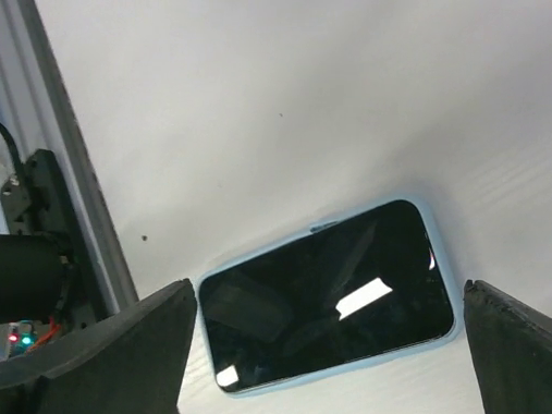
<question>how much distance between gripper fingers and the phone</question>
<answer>About 94 mm.</answer>
